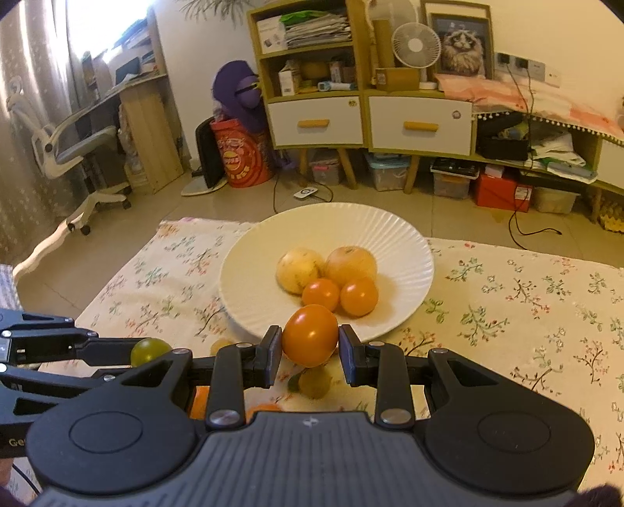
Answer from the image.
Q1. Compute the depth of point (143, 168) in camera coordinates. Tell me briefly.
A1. Depth: 1486mm.

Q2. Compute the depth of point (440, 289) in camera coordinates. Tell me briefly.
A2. Depth: 277mm.

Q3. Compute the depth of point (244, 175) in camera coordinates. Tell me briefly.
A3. Depth: 1319mm.

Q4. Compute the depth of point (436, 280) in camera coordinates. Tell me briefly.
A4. Depth: 287mm.

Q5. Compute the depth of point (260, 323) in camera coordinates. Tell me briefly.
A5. Depth: 238mm.

